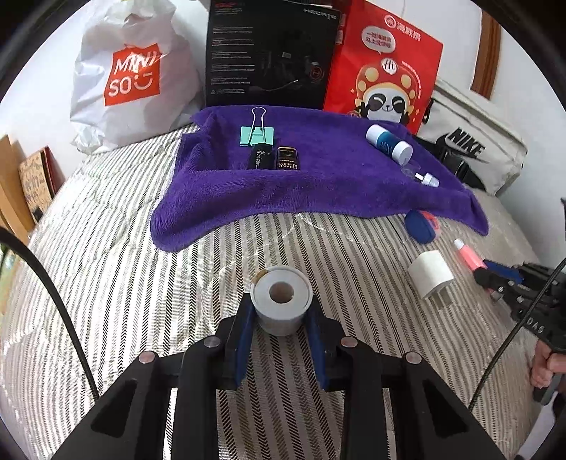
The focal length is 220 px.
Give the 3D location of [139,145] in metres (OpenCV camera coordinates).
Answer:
(-0.214, -0.153, 0.256)

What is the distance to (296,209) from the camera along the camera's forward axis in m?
0.179

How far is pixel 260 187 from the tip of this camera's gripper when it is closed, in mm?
82

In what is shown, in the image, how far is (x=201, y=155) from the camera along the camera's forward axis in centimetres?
16.8

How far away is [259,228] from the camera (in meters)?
0.167

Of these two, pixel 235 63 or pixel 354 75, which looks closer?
pixel 235 63

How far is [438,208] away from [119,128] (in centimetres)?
44.2

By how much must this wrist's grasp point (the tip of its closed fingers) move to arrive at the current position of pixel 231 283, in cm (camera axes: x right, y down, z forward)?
(-3.1, -1.0, 0.5)

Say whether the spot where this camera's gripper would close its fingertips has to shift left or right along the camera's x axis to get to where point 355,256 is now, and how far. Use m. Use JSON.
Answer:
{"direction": "right", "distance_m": 0.059}

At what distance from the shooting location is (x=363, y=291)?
14.0cm

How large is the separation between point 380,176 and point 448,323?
13.7 centimetres

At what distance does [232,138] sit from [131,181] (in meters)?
0.138

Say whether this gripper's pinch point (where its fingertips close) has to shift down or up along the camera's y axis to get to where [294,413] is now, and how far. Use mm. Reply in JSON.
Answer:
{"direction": "down", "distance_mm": 52}

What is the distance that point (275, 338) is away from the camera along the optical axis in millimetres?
115

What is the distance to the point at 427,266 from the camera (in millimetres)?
135

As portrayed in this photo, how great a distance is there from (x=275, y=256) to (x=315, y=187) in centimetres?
6.2

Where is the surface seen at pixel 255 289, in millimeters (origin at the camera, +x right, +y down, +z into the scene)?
(-11, 21, 104)

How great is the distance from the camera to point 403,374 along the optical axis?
0.059 m

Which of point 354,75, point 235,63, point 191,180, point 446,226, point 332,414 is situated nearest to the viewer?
point 332,414

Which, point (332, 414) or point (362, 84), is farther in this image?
point (362, 84)

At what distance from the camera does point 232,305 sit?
4.94 inches

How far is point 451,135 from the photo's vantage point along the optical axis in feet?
1.032

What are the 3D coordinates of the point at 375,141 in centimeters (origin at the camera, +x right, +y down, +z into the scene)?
(15.2, -16.5, 29.0)

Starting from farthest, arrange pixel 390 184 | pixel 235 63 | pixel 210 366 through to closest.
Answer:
pixel 235 63 > pixel 390 184 > pixel 210 366

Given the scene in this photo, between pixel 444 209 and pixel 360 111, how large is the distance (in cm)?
23.9

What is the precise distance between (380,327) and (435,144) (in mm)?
443

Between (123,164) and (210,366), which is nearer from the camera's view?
(210,366)
